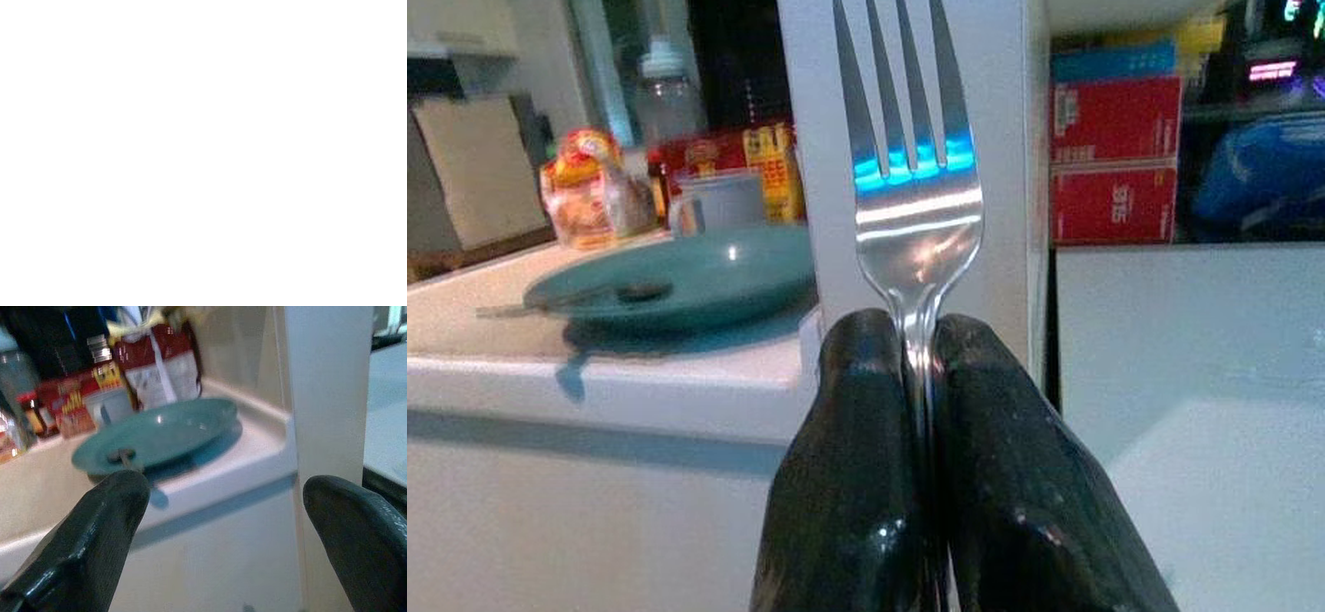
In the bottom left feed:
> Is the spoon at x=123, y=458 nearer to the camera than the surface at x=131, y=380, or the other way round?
spoon at x=123, y=458
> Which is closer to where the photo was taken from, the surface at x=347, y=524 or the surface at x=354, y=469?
surface at x=347, y=524
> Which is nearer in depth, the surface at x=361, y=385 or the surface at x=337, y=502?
surface at x=337, y=502
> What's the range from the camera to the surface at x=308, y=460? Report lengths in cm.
30.6
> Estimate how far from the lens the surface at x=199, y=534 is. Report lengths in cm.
30.9
